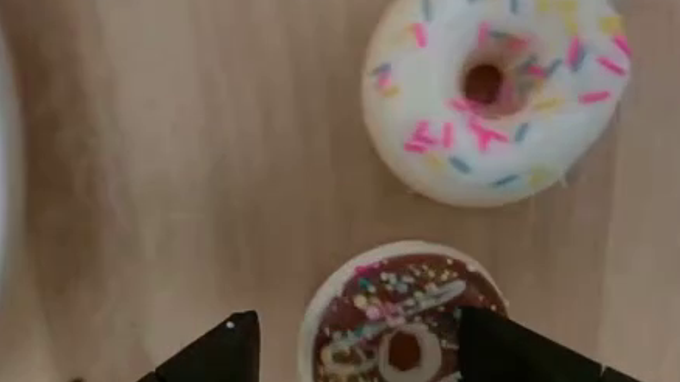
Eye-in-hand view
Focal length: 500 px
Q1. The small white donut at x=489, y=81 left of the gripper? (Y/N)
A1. N

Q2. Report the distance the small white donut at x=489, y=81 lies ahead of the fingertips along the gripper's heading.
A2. Ignoring sideways offset, the small white donut at x=489, y=81 is ahead of the fingertips along the gripper's pointing direction by 1.4 cm.

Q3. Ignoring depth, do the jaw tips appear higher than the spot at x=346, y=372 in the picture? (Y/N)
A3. Y.

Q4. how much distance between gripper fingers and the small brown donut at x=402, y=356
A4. The distance separating the small brown donut at x=402, y=356 from the fingertips is 1.3 cm.

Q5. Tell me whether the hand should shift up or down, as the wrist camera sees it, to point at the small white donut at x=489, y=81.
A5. As shown by the wrist cam, the gripper reaches the small white donut at x=489, y=81 in aim by moving up.

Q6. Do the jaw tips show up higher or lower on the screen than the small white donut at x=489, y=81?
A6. In the image, the jaw tips appear lower than the small white donut at x=489, y=81.

